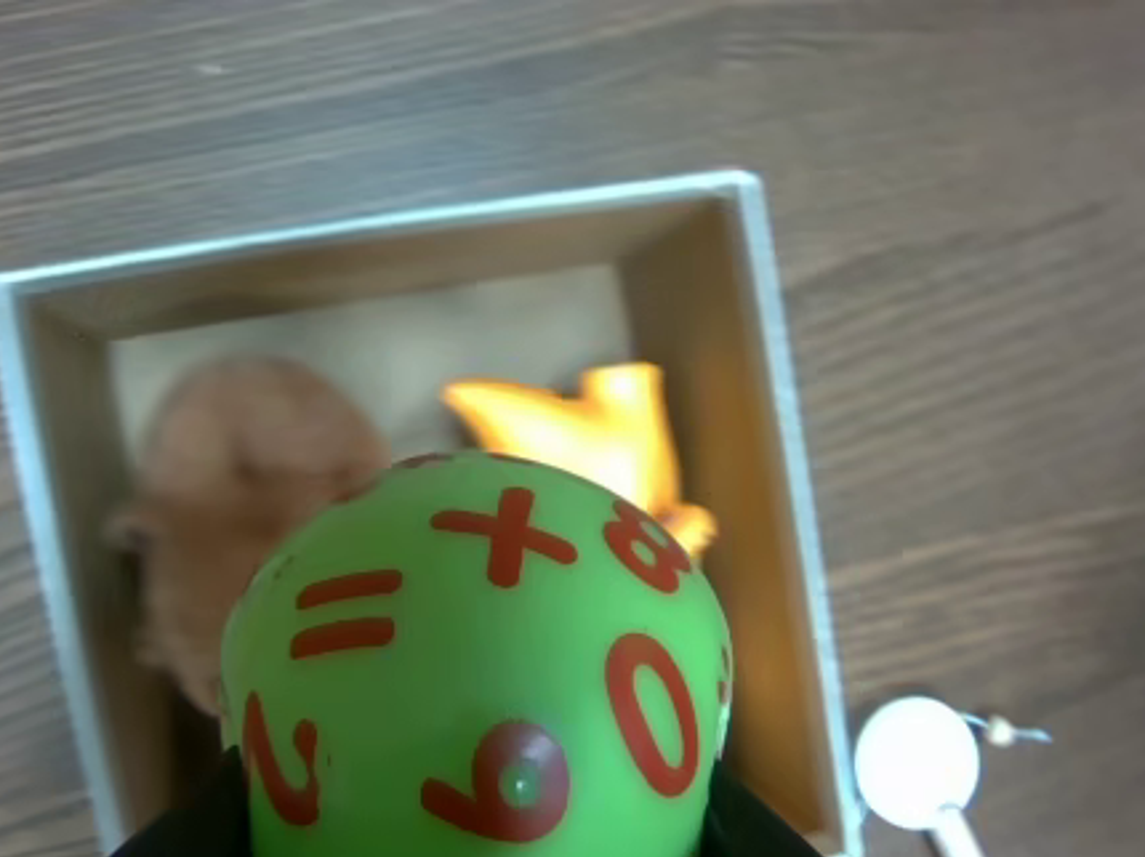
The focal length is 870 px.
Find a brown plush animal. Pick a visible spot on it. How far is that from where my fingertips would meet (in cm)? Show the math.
Where the fingertips would meet: at (471, 787), depth ≈ 9.5 cm
Brown plush animal: at (267, 448), depth ≈ 20.4 cm
Ahead = object depth − fingertip depth = 20.4 − 9.5 = 10.9 cm
Right of the fingertips ≈ -4.9 cm
Down from the fingertips ≈ -4.2 cm
Total distance = √(ahead² + right² + down²) = √(10.9² + (-4.9)² + (-4.2)²) = 12.7 cm
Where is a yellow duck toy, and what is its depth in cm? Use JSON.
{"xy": [597, 435], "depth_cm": 25.9}
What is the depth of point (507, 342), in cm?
31.3
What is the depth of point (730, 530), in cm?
26.6
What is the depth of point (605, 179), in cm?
31.9
